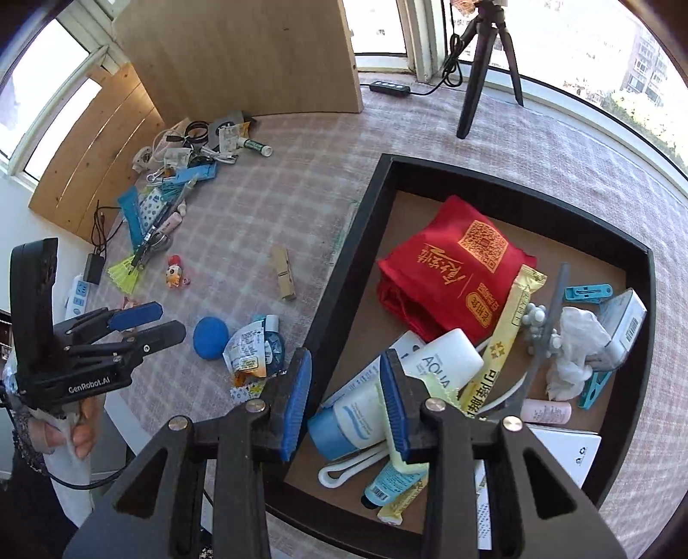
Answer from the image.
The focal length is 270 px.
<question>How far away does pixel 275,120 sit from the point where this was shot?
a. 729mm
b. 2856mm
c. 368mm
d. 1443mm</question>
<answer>c.</answer>
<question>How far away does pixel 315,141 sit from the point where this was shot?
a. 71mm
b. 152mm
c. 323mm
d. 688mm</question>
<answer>c.</answer>
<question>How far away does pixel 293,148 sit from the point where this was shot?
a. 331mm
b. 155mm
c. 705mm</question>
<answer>a.</answer>
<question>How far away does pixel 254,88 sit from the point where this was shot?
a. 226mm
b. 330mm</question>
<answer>b.</answer>
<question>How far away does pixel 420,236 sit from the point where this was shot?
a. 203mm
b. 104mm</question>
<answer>a.</answer>
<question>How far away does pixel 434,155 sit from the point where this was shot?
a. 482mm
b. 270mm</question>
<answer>b.</answer>
